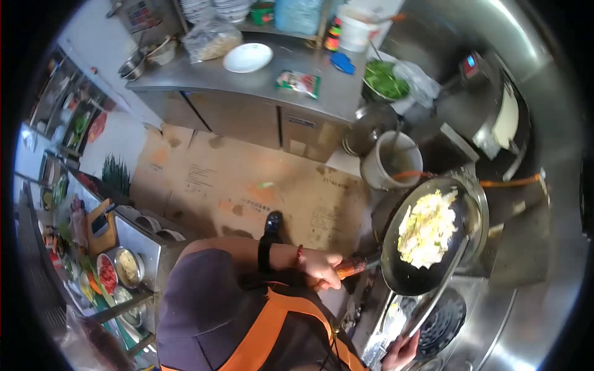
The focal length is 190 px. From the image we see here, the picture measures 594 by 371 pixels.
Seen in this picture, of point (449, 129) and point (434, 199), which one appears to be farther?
point (449, 129)

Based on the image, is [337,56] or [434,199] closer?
[434,199]

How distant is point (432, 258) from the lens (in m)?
0.503

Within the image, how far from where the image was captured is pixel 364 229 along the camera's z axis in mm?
1463

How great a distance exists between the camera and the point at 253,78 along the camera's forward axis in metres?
0.765

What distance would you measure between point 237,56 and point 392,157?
114.4 centimetres

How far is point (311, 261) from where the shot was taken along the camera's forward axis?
34.5 cm

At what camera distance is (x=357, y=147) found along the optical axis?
1446 millimetres

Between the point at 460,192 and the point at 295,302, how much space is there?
52.7cm

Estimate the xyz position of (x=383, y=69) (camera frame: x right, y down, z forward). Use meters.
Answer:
(0.569, -0.890, 1.067)

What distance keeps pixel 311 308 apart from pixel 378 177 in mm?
1138

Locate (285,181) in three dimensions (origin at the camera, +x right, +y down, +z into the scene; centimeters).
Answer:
(-14.6, -9.5, 148.0)

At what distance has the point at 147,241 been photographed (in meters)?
0.545

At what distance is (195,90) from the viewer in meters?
0.784

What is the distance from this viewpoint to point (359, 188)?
149.2cm

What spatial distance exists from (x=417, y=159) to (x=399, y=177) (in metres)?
0.206

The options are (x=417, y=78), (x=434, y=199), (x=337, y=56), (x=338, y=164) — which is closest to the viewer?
(x=434, y=199)

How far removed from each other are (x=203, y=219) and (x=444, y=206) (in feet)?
4.920

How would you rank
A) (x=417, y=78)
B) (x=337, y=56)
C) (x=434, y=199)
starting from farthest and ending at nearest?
(x=417, y=78) → (x=337, y=56) → (x=434, y=199)

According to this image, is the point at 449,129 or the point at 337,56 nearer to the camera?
the point at 337,56

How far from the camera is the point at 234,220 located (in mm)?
1374

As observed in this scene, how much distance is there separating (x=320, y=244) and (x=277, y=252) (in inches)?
43.95

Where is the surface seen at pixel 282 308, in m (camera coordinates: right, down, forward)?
(-0.028, 0.148, 0.211)
